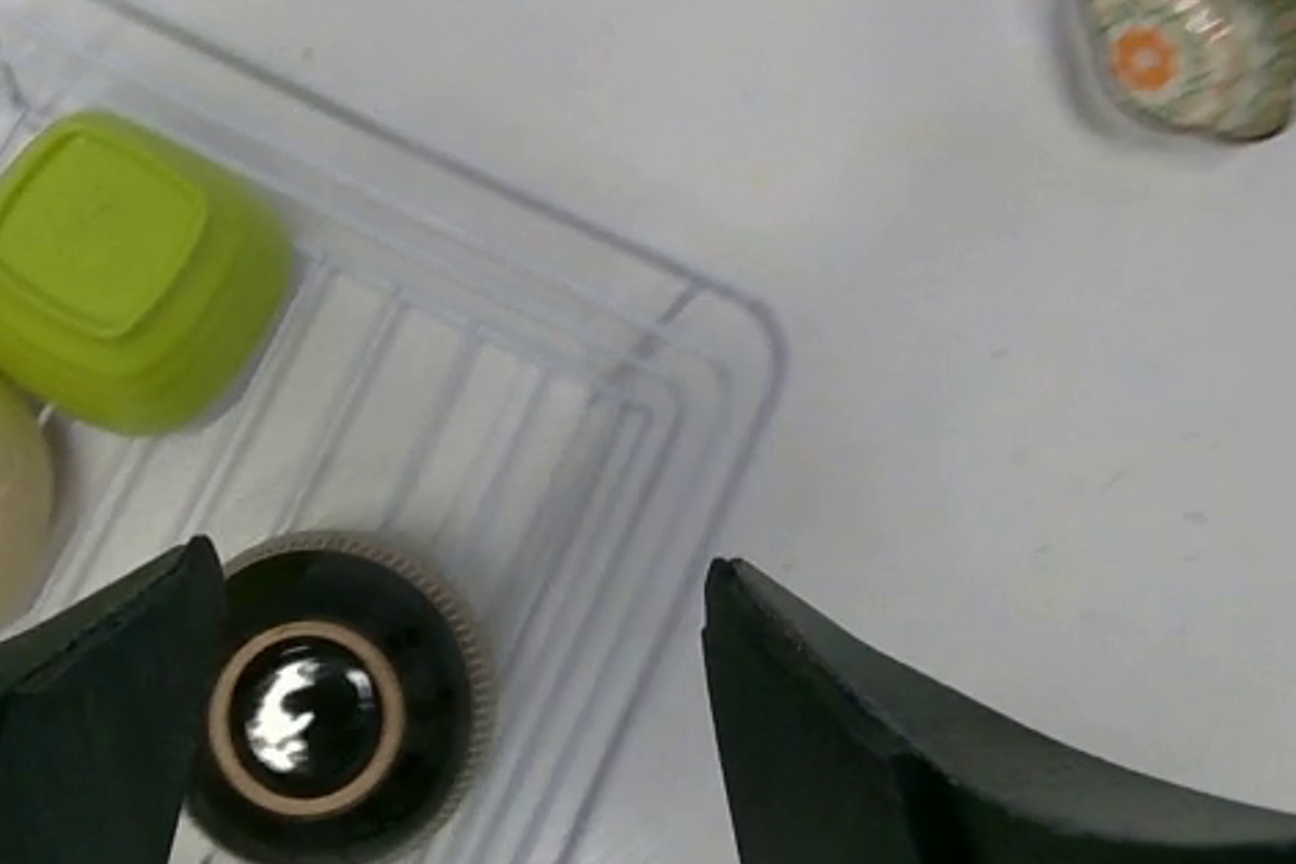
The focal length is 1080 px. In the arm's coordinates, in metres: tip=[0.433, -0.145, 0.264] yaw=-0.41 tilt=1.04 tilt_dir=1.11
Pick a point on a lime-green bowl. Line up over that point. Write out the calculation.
Lime-green bowl: at (125, 271)
Where the gripper would land: (433, 603)
Error right in the picture ≈ -0.098 m
Error up in the picture ≈ 0.100 m
Picture right, in the arm's axes = (cos(yaw), sin(yaw)) = (cos(-0.41), sin(-0.41)) = (0.917, -0.399)
Picture up, in the arm's axes = (-sin(yaw), cos(yaw)) = (0.399, 0.917)
Move = error right × picture right + error up × picture up = -0.098 × (0.917, -0.399) + 0.100 × (0.399, 0.917) = (-0.050, 0.131) m
New position = tip + move = (0.433, -0.145) + (-0.050, 0.131) = (0.383, -0.014) m
Length of the move = √((-0.050)² + 0.131²) = 0.140 m
Lined up to begin with (within 0.02 m)? 0.140 ≥ 0.02, so no
